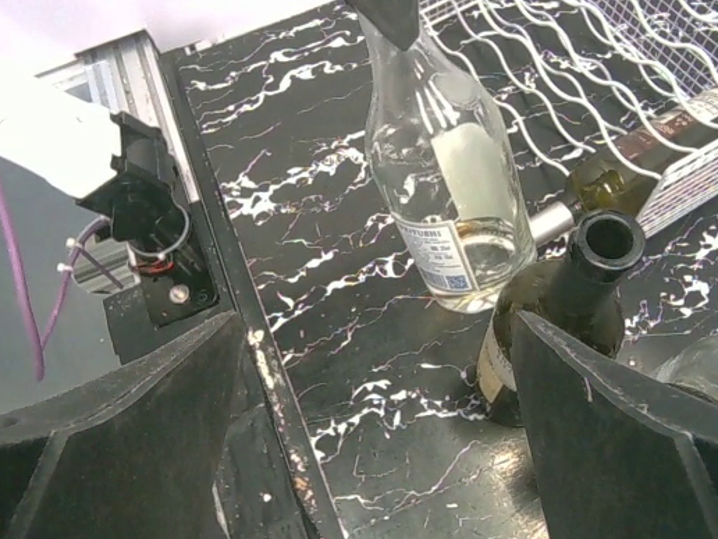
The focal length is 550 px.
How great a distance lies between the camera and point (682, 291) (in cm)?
49.8

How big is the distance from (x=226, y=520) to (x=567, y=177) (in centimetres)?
46.0

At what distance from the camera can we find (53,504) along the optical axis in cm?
6.7

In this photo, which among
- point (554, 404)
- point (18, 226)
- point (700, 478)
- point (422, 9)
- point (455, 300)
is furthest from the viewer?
point (422, 9)

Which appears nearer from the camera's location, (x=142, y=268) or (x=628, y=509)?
(x=628, y=509)

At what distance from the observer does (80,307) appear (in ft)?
1.87

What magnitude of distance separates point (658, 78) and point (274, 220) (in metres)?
0.46

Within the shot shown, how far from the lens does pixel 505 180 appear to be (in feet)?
1.11

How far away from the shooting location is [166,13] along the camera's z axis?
706 mm

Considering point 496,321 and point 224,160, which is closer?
point 496,321

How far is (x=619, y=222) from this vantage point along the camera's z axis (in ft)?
0.71

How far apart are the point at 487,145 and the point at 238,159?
37.3 centimetres

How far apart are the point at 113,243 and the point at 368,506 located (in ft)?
1.25

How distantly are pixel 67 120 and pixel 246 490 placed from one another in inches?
13.13

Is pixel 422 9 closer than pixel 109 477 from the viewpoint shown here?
No

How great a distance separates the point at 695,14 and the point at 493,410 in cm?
52.9

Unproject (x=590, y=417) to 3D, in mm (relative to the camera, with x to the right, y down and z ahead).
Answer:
(40, 26, 94)

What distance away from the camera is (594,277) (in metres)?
0.22

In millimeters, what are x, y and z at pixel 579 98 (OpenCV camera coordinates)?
(248, -193, 597)

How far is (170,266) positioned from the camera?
0.56 metres

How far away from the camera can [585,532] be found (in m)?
0.10

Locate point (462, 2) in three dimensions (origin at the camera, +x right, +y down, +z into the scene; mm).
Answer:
(132, -341, 679)

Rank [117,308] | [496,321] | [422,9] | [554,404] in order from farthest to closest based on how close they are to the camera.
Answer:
[422,9]
[117,308]
[496,321]
[554,404]
